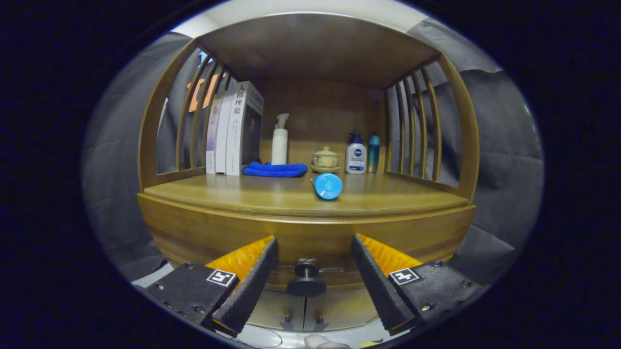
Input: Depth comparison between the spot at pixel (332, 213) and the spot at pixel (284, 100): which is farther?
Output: spot at pixel (284, 100)
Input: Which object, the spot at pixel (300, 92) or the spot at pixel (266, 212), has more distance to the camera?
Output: spot at pixel (300, 92)
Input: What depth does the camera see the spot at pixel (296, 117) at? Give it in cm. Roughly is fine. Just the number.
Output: 53
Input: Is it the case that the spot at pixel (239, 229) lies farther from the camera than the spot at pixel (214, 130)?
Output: no
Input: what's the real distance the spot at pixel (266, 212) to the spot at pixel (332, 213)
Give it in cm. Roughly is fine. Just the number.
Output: 7
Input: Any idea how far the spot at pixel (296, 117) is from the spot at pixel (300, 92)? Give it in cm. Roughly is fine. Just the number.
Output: 12
